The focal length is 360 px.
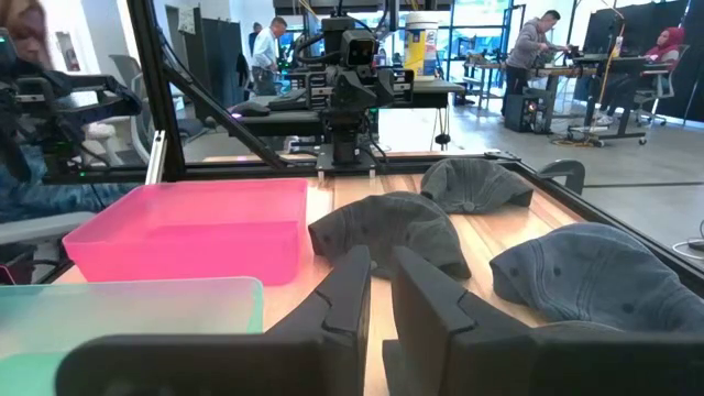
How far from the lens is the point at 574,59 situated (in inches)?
154.10

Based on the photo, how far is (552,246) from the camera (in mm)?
369

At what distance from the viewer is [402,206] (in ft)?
1.544

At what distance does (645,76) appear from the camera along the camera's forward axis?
4.201m

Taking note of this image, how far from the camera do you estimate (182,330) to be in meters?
0.314

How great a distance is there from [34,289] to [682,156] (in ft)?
17.003

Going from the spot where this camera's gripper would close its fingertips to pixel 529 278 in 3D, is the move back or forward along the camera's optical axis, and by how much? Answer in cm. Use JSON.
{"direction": "forward", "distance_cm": 23.4}

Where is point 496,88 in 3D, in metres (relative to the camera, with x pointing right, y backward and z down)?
(2.028, -4.943, -1.544)

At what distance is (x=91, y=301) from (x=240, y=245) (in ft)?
0.442

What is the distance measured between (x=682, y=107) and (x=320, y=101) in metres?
5.851

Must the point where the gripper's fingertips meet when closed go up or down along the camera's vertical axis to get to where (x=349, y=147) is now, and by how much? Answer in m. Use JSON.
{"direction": "up", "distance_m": 0.127}

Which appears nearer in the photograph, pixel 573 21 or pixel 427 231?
pixel 427 231

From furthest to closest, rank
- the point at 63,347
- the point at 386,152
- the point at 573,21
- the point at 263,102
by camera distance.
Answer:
the point at 573,21, the point at 263,102, the point at 386,152, the point at 63,347

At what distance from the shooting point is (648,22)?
4092 millimetres

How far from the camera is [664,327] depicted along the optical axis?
0.299 m

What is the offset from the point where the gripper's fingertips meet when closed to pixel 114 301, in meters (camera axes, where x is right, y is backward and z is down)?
(-0.214, -0.197, 0.070)

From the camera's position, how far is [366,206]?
0.470m

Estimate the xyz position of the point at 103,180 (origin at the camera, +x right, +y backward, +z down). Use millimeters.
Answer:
(-497, -714, -38)

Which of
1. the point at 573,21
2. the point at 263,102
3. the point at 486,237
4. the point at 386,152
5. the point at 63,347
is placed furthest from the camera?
the point at 573,21

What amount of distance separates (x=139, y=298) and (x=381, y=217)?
28.2 cm

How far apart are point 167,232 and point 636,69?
200.83 inches

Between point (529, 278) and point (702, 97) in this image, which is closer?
point (529, 278)

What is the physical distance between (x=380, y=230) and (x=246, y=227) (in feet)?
0.719

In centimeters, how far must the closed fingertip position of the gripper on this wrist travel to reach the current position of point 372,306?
27.4

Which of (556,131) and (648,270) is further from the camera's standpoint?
(556,131)

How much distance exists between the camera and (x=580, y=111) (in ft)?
15.886

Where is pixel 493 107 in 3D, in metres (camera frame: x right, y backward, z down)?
(2.121, -5.294, -1.374)
